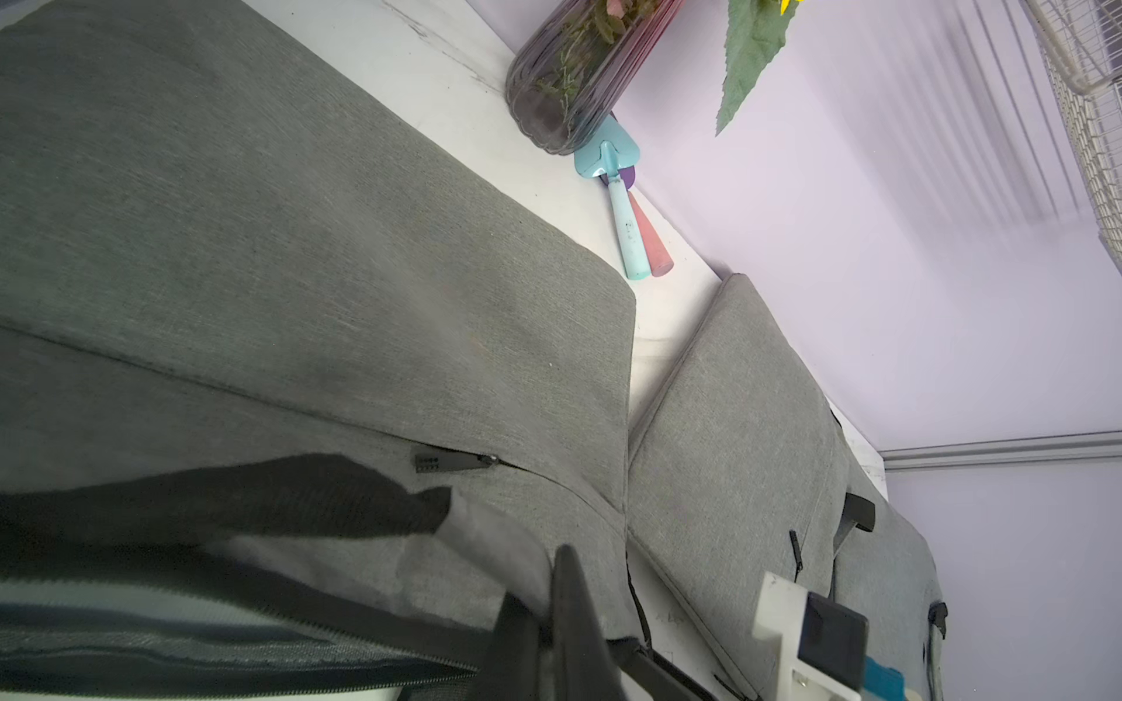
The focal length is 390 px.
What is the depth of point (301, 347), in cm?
19.5
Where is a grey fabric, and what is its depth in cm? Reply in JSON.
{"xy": [742, 454], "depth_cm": 39.6}
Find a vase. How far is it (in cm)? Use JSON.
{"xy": [574, 66], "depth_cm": 36.7}
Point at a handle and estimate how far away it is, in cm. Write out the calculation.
Location: (637, 266)
Edges: (613, 175), (640, 279)
Apparent span = √((640 - 613)² + (279 - 175)²) = 107 px
Physical span ≈ 11.3 cm
Distance from the camera = focal length × physical span / apparent span = 390 × 11.3 / 107 = 41.2 cm
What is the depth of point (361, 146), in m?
0.251
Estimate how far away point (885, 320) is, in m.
0.570
